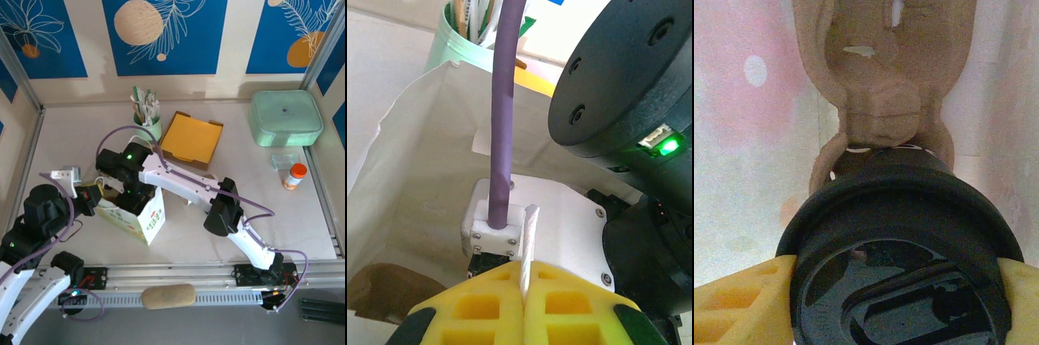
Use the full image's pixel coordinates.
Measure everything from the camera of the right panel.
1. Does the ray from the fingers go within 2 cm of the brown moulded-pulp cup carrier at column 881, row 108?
no
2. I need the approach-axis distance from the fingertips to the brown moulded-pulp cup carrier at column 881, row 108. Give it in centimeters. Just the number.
6
